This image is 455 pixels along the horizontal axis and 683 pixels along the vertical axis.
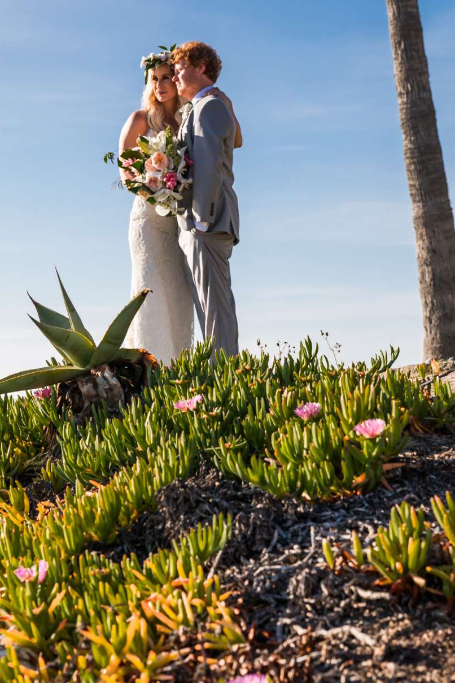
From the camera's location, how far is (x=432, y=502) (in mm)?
3168

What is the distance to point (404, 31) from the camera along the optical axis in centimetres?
1121

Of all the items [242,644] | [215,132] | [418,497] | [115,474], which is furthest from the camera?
[215,132]

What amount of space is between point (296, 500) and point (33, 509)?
1609 mm

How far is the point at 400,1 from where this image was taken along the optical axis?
1127cm

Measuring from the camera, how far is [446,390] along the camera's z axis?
4.21 meters

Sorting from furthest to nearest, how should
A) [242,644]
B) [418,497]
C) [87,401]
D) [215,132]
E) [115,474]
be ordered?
[215,132]
[87,401]
[115,474]
[418,497]
[242,644]

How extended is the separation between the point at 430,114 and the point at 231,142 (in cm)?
389

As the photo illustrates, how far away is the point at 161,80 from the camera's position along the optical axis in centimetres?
847

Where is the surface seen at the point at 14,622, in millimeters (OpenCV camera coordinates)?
(-674, 891, 3007)

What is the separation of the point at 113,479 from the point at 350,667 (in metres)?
1.81

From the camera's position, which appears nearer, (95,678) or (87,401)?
(95,678)

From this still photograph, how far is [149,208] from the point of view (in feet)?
27.6

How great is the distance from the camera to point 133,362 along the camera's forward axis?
5.61 metres

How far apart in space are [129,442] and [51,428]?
943 millimetres

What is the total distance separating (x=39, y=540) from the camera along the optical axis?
3.68m

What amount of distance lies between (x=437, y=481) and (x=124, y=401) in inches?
87.6

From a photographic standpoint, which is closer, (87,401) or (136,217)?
(87,401)

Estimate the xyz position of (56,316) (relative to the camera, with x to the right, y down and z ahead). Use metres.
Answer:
(-0.99, -0.14, 5.62)

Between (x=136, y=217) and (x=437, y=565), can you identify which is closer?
(x=437, y=565)

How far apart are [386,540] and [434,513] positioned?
1.04 feet

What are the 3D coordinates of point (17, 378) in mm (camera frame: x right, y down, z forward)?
(-1156, 203, 5333)

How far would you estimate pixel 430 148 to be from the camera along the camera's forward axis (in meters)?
11.0
